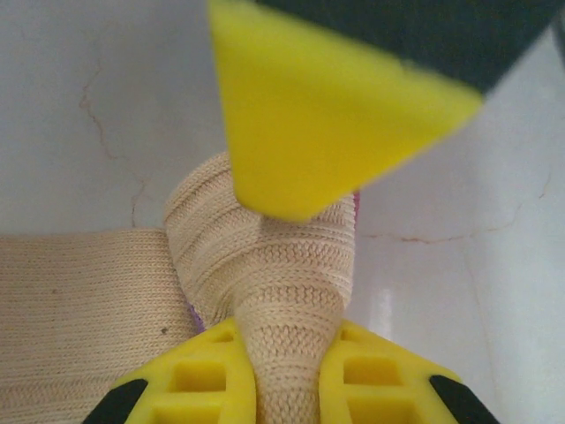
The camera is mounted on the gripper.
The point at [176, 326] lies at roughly 10.8 centimeters from the camera.
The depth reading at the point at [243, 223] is 8.3 centimeters.
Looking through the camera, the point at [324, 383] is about 6.2 centimeters away.
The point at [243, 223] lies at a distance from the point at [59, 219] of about 7.3 centimeters.
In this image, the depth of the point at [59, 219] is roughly 11.5 centimeters.
